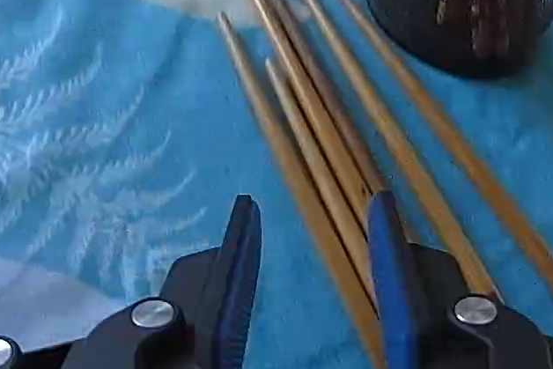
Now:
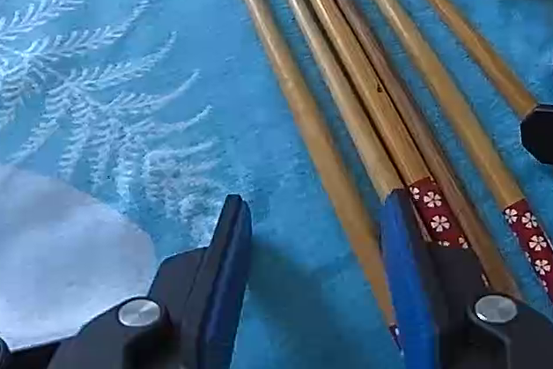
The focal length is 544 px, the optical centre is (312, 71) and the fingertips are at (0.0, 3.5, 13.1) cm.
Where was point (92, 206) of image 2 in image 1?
[101, 301]
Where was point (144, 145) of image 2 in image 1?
[146, 243]
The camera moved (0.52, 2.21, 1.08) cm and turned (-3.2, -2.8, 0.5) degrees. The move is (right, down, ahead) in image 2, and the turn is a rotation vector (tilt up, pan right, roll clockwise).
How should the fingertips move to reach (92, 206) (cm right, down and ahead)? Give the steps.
Same point in image 1: (101, 301)
Lens distortion: too large to triangulate
Depth ≈ 12.7 cm
Right of the camera ≈ -5.6 cm
Down from the camera ≈ 3.4 cm
From the fingertips = (right, down, depth) − fingertips = (-5.6, 3.4, 12.7) − (0.0, 3.5, 13.1) = (-5.6, -0.1, -0.4) cm
Would closing now pinch that exact spot? no
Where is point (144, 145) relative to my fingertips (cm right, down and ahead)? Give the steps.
Same point in image 1: (146, 243)
Lens distortion: too large to triangulate
Depth ≈ 14.0 cm
Right of the camera ≈ -4.5 cm
Down from the camera ≈ 2.0 cm
From the fingertips = (right, down, depth) − fingertips = (-4.5, 2.0, 14.0) − (0.0, 3.5, 13.1) = (-4.5, -1.5, 0.9) cm
Would closing now pinch that exact spot? maybe
